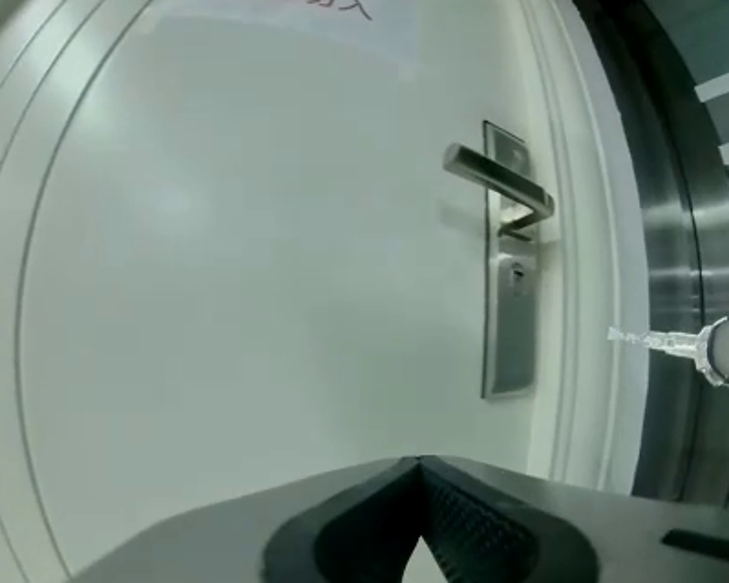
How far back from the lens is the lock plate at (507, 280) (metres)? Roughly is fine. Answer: 0.27 m.
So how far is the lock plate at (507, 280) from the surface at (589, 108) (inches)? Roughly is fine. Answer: Somewhere around 14 in.
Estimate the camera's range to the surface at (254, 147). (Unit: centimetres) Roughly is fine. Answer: 23 cm.
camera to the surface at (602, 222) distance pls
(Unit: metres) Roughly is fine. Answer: I'd say 0.28 m.
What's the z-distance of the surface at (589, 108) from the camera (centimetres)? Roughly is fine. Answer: Around 32 cm.
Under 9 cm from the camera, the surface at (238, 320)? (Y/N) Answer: N.
